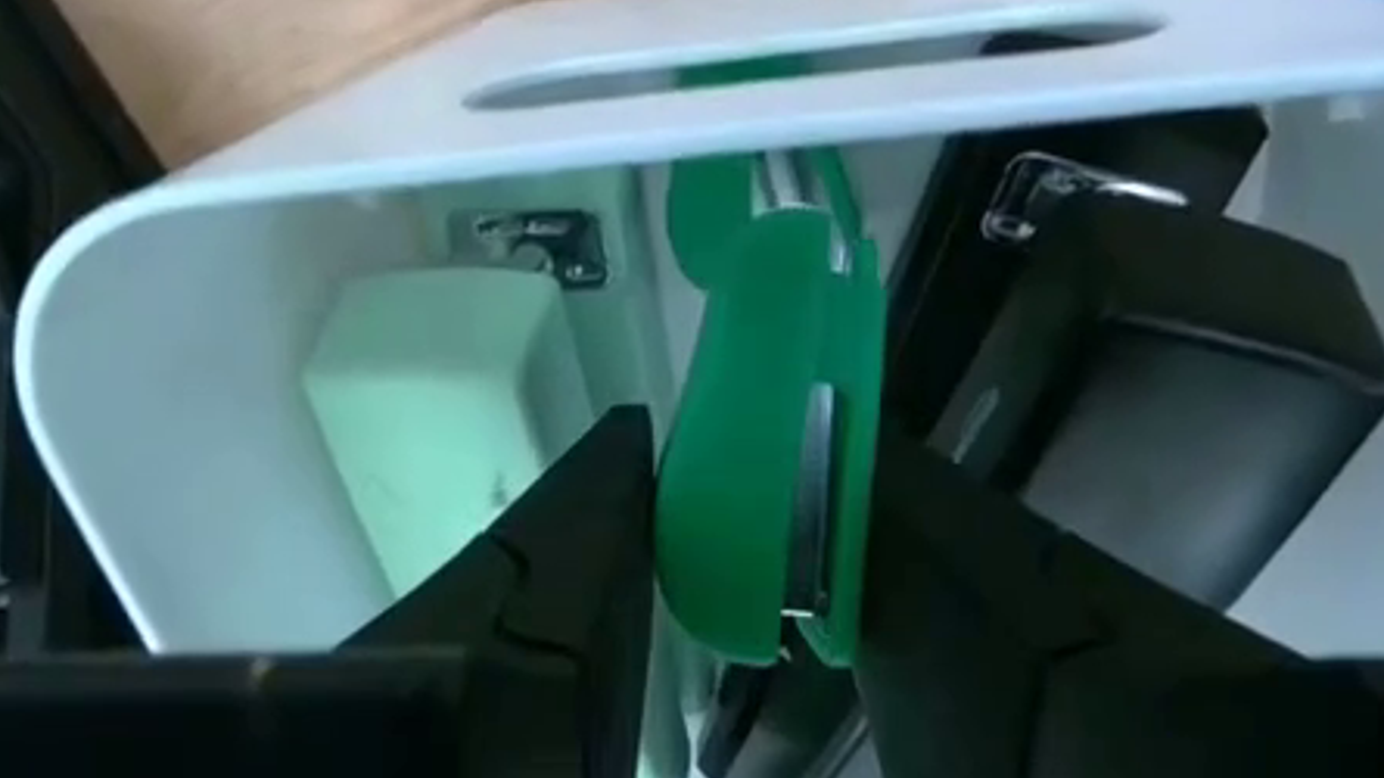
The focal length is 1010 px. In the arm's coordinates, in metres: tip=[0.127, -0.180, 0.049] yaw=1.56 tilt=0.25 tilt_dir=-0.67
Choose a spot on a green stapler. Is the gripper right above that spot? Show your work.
Green stapler: pixel (754, 424)
Spot straight below the gripper: (732, 438)
Offset right in the picture ≈ 0.002 m
Offset up in the picture ≈ 0.015 m
Picture right, in the arm's axes = (cos(yaw), sin(yaw)) = (cos(1.56), sin(1.56)) = (0.011, 1.000)
Picture up, in the arm's axes = (-sin(yaw), cos(yaw)) = (-1.000, 0.011)
Move = offset right · picture right + offset up · picture up = 0.002 · (0.011, 1.000) + 0.015 · (-1.000, 0.011) = (-0.015, 0.002) m
Target = tip + move = (0.127, -0.180) + (-0.015, 0.002) = (0.112, -0.178) m
Length of the move = √((-0.015)² + 0.002²) = 0.015 m
Lined up (within 0.02 m)? 0.015 < 0.02, so yes
